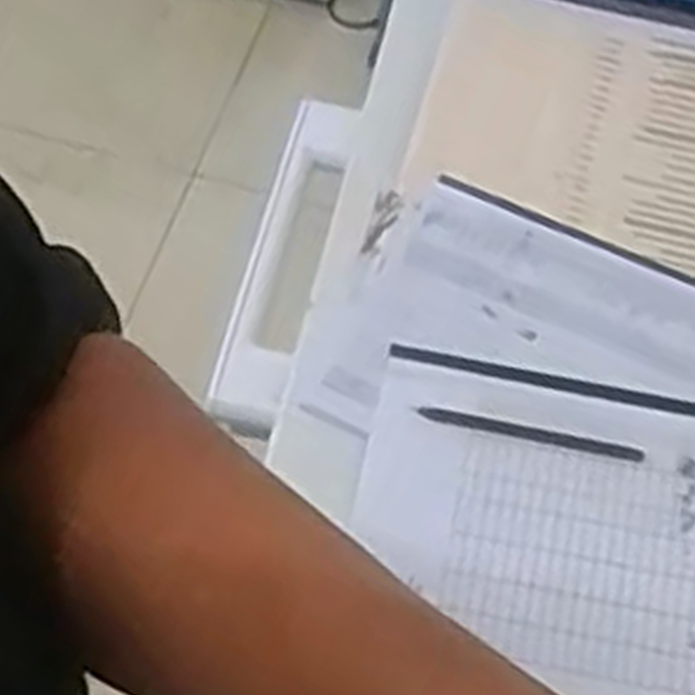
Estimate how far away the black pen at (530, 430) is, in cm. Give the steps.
Opposite edges: (415, 409), (645, 458)
Actual span across the line of sight ≈ 14.5 cm
Span in the image = √((645 - 415)² + (458 - 409)²) = 235 px
Focal length ≈ 1340 px
Distance from the camera = focal length × actual span / span in the image = 1340 × 14.5 / 235 = 82.7 cm
